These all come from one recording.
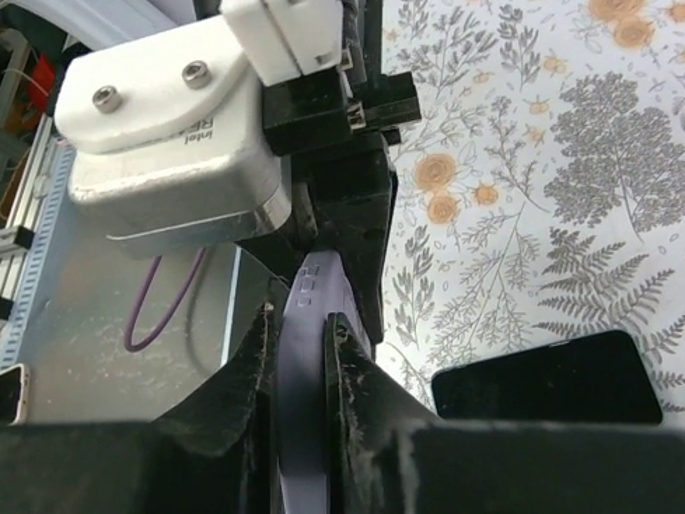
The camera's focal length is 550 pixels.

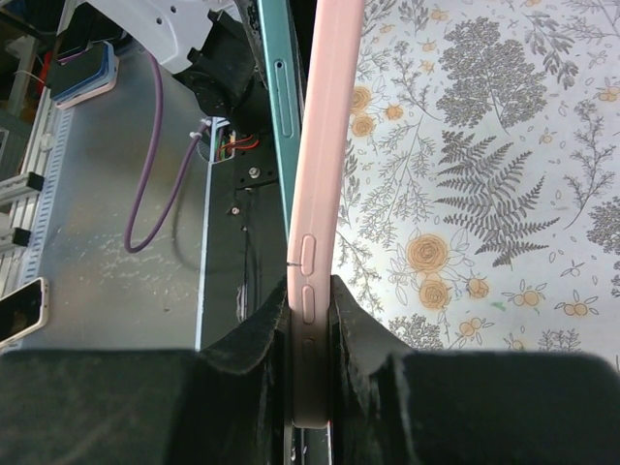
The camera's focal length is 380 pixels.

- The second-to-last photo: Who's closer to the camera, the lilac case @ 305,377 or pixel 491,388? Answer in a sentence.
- The closer one is the lilac case @ 305,377.
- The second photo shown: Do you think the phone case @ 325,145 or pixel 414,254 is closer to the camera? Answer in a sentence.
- The phone case @ 325,145 is closer to the camera.
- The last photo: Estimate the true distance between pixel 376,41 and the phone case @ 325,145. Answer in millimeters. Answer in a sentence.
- They're about 455 mm apart.
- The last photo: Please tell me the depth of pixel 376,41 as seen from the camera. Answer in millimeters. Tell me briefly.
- Approximately 484 mm.
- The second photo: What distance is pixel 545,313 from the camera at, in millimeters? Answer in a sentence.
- Pixel 545,313 sits about 321 mm away.
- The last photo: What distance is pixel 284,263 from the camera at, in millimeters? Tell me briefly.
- 449 mm.
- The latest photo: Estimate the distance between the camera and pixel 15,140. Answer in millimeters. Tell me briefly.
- Somewhere near 1957 mm.
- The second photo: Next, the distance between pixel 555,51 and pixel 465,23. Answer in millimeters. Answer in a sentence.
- That's roughly 106 mm.
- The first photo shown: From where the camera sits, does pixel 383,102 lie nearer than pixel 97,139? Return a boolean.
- False
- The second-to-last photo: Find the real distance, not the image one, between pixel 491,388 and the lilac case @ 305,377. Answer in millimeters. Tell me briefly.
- 321 mm or so.
